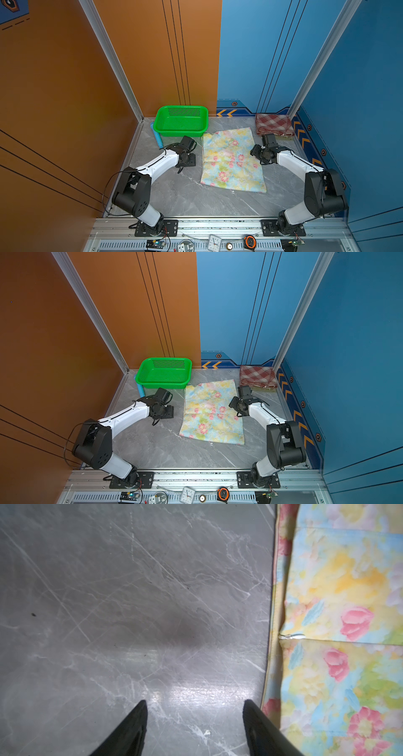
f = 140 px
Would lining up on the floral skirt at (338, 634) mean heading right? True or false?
True
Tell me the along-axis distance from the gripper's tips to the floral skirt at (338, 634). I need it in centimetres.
Approximately 6.8 centimeters
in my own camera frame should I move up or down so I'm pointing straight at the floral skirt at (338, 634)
Up
